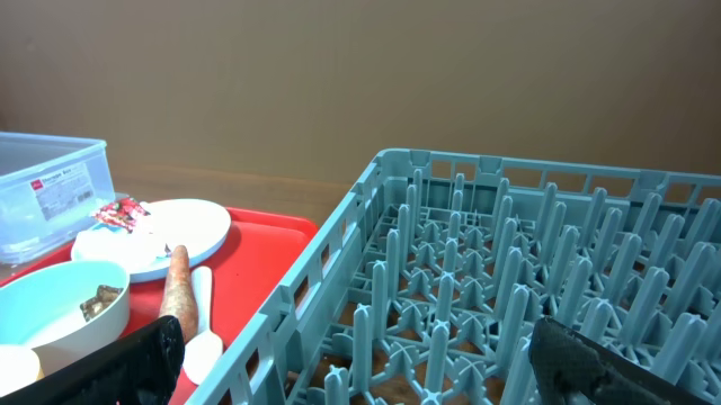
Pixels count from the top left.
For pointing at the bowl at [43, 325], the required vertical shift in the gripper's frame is down.
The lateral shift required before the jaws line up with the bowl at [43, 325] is 30.5 cm to the left.
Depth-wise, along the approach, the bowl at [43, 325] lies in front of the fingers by 19.4 cm.
